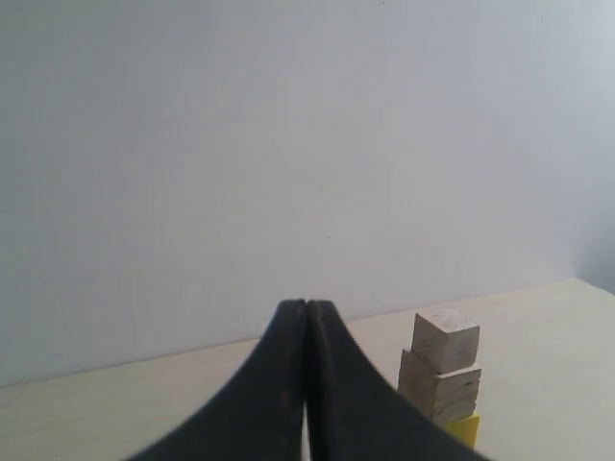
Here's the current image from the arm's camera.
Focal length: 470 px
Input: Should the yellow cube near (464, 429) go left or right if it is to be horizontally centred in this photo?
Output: Left.
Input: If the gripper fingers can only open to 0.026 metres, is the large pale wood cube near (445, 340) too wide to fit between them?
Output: Yep.
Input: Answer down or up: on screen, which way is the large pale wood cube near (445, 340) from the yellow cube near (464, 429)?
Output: Up.
